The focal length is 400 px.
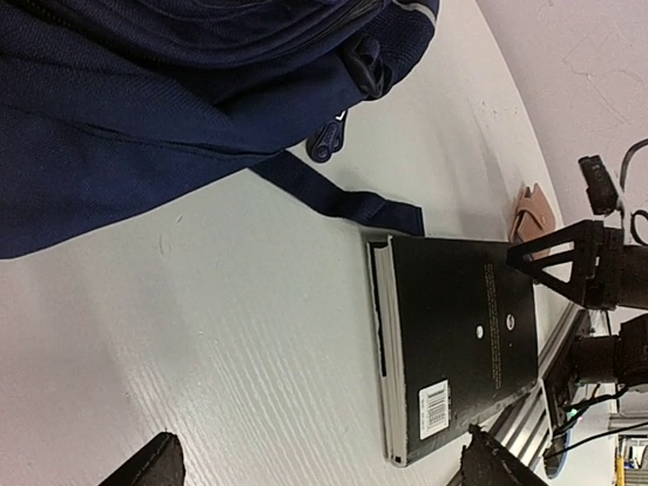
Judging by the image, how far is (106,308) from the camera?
0.517ft

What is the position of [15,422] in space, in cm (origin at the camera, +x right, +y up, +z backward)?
(-12.9, -7.4, -12.1)

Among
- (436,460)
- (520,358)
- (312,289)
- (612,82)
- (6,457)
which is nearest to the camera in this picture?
(6,457)

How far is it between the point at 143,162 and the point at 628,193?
0.630 meters

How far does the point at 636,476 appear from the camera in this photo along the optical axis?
76.20 inches

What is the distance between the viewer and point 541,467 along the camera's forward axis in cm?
35.2

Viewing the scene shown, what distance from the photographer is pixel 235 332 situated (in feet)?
0.638

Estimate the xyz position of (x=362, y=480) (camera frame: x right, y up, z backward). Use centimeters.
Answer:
(2.4, -15.1, -22.3)

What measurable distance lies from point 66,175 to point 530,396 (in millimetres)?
429

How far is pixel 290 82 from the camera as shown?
0.491 feet

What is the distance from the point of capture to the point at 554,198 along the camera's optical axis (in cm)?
53.8

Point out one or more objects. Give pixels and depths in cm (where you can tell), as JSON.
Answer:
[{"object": "navy student bag", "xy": [103, 94]}, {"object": "counter", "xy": [233, 329], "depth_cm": 19.4}]

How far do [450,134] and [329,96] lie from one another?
23.0 centimetres

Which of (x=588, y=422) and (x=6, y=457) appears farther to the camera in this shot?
(x=588, y=422)

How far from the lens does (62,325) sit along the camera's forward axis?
14.3 cm

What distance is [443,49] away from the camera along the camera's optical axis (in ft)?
1.312

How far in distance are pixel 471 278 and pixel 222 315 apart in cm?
19.5

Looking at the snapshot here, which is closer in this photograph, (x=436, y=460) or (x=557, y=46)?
(x=436, y=460)
